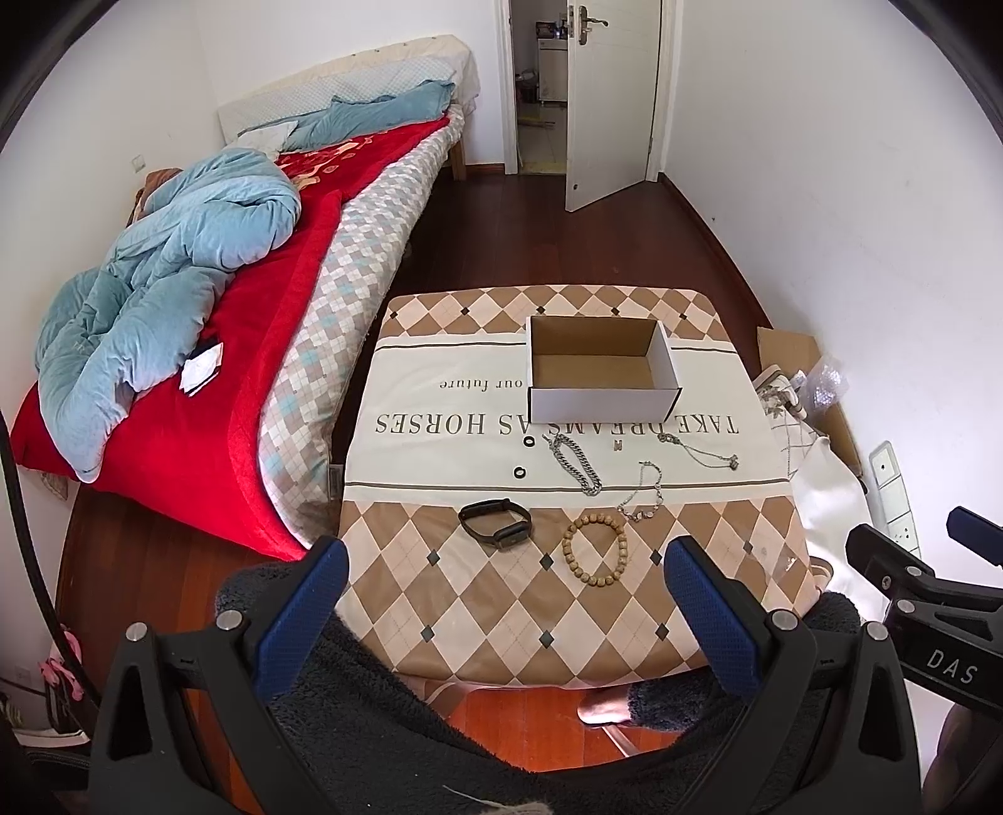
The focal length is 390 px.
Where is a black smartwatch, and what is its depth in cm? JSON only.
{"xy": [520, 530], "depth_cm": 37.6}
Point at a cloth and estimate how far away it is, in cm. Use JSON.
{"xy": [210, 210], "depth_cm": 56.7}
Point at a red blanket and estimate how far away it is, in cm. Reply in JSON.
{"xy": [182, 454], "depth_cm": 44.1}
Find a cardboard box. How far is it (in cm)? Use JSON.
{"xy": [593, 369], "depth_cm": 51.8}
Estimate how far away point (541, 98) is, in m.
3.273
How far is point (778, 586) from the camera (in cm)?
34.0
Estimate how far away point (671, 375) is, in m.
0.433
